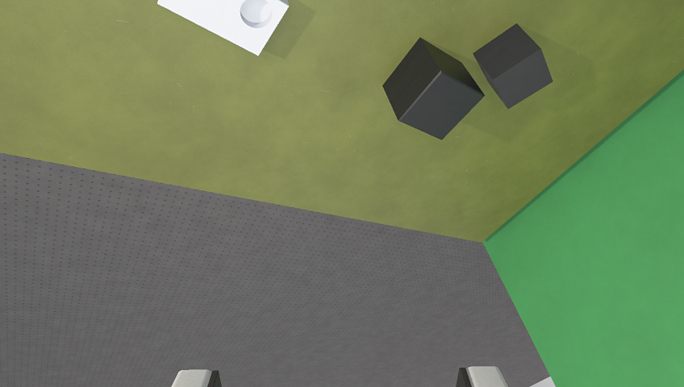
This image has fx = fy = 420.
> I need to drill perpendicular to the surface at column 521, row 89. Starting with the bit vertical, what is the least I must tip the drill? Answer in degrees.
around 0°
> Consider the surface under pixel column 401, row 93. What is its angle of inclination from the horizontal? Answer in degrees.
around 90°
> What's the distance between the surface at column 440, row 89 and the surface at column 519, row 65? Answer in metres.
around 0.075 m
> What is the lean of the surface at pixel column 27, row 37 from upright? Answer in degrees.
around 90°
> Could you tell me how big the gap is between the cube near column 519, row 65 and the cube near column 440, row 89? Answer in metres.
around 0.012 m
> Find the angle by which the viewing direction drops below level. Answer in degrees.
around 40°
